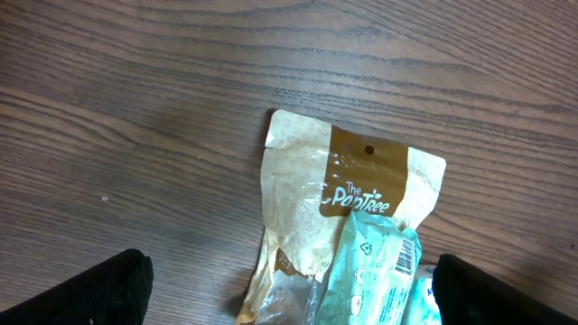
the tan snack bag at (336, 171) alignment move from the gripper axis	Right: 0.032m, down: 0.021m.
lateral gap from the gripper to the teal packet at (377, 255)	Right: 0.061m.
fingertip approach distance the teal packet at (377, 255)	0.082m.
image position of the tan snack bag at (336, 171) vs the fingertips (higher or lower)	Higher.
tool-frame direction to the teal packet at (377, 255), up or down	Down.
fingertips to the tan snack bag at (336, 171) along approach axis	0.107m.
